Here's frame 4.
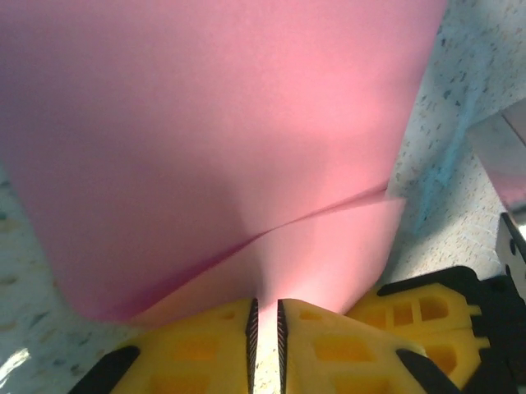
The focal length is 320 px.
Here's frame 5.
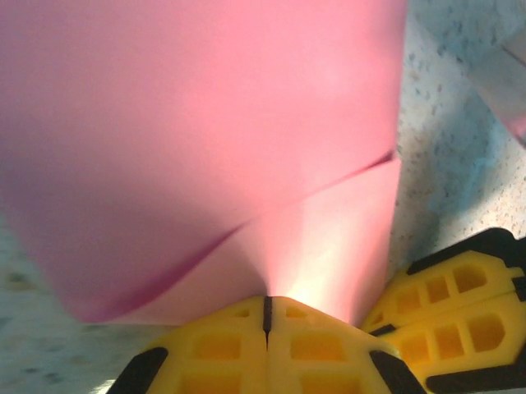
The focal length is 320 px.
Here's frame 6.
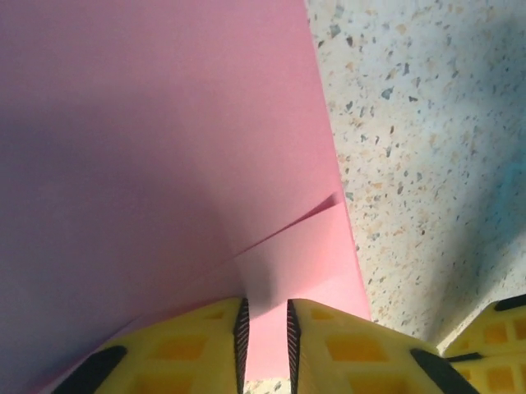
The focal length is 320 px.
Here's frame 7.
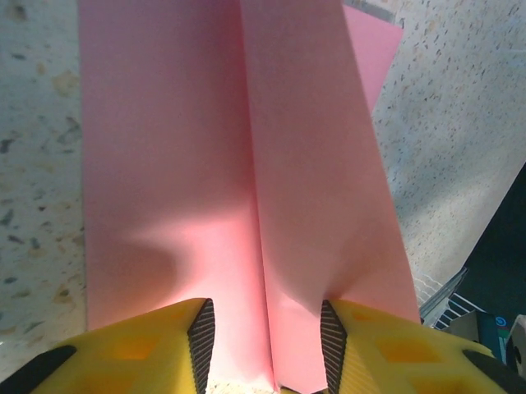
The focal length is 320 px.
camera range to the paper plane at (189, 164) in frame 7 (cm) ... 8
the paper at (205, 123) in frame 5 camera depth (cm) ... 7
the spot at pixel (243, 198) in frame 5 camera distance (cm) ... 8
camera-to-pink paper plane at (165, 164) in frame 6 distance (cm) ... 7
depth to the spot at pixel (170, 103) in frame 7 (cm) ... 7
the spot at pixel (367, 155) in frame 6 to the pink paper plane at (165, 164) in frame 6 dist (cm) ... 6
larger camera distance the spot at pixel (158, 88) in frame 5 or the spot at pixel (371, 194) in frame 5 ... spot at pixel (371, 194) in frame 5
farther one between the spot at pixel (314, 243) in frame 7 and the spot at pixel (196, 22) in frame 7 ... spot at pixel (314, 243) in frame 7
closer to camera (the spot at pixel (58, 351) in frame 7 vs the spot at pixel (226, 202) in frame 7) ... spot at pixel (58, 351) in frame 7
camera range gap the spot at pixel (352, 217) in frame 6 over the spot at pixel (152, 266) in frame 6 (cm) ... 3
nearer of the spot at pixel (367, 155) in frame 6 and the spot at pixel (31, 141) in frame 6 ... spot at pixel (31, 141) in frame 6
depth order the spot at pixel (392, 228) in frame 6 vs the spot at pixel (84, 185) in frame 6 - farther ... spot at pixel (392, 228) in frame 6
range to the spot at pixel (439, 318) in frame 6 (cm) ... 16
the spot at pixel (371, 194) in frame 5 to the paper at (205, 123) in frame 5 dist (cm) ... 6
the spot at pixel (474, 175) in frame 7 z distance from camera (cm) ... 30
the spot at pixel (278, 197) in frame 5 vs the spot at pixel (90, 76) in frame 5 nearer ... spot at pixel (90, 76) in frame 5
